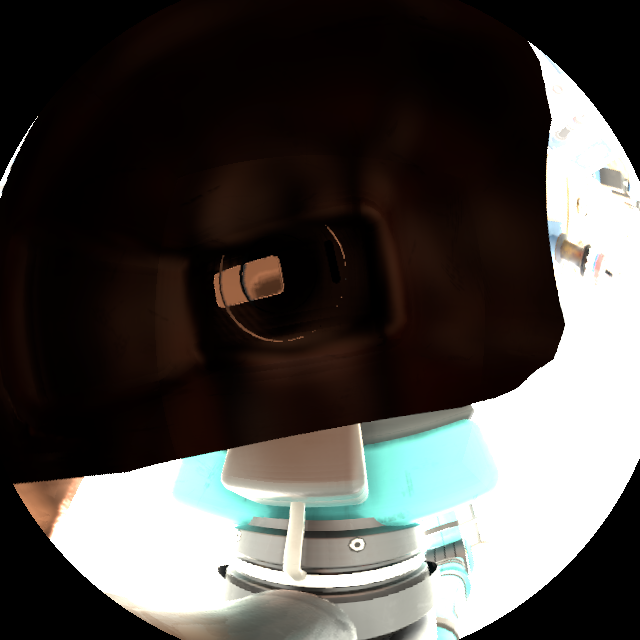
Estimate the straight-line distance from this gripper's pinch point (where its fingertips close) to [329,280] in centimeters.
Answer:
10.0

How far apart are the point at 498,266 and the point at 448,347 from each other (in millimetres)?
15

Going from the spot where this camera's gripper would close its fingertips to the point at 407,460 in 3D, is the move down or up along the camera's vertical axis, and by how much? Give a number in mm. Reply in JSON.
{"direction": "down", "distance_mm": 34}

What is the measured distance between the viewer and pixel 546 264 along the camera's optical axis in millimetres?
9

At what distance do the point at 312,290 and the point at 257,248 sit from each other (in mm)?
22

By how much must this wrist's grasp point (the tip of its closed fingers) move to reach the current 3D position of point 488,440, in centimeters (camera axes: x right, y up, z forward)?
(198.6, -141.7, 145.9)

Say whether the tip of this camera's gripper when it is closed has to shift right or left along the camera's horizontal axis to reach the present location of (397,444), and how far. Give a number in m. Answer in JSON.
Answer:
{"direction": "right", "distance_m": 0.020}

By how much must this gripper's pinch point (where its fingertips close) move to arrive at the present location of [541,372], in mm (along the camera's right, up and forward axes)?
(1703, -399, 769)

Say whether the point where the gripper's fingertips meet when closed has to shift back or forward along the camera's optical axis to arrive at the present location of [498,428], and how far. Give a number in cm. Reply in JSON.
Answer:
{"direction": "forward", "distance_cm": 130.1}

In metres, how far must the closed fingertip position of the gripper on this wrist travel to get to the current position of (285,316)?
0.10

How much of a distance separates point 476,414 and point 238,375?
3.00 metres

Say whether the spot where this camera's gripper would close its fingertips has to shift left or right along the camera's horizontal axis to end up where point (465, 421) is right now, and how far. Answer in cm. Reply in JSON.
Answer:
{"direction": "right", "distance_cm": 4.3}

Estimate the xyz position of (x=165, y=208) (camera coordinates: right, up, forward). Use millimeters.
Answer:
(-33, 23, 31)

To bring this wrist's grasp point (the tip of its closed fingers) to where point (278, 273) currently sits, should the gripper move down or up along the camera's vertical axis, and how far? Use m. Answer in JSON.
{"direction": "up", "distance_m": 0.020}

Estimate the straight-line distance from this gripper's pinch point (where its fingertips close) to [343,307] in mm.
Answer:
99

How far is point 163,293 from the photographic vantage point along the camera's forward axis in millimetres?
51

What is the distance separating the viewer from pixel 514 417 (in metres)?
1.22

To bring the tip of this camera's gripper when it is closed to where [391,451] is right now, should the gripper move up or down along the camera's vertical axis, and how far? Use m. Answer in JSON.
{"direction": "down", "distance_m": 0.032}

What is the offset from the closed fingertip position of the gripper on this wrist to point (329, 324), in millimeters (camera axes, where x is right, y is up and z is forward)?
(0, 4, -98)

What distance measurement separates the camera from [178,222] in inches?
1.53
